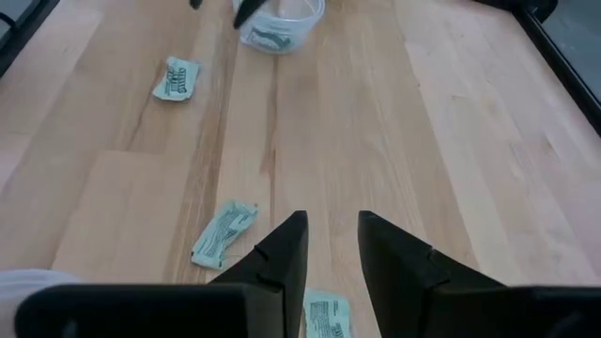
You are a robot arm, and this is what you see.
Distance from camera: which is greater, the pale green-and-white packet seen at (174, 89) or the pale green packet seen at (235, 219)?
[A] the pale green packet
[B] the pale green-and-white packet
B
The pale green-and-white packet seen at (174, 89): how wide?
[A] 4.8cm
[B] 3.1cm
B
